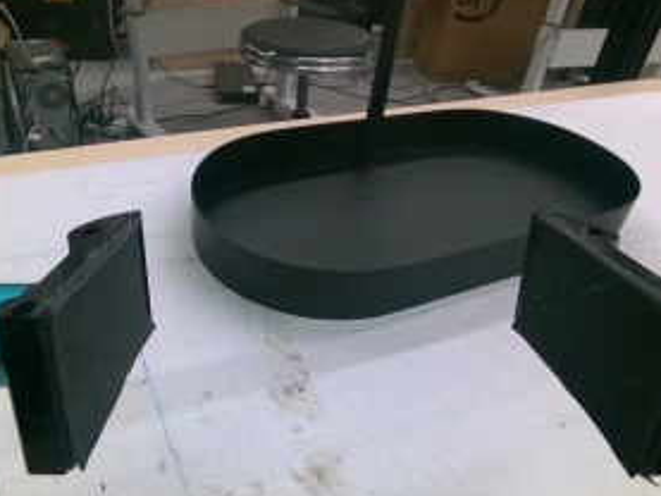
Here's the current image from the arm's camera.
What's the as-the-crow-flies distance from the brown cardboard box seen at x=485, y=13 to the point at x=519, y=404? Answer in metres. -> Roughly 2.60m in a straight line.
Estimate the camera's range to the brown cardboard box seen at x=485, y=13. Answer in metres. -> Roughly 2.46m.
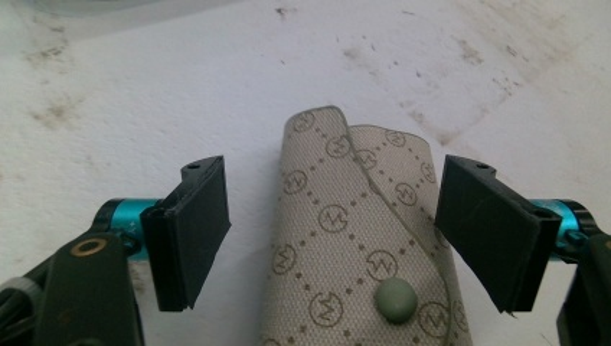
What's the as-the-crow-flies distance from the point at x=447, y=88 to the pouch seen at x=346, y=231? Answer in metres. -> Roughly 0.12m in a straight line.
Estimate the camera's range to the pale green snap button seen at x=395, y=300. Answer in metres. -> Roughly 0.09m.
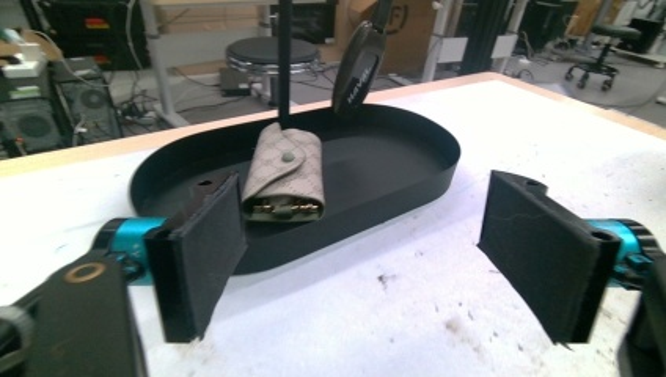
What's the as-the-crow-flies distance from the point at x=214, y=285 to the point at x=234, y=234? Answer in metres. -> Roughly 0.02m in a straight line.
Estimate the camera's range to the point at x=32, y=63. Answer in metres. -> Roughly 1.20m.
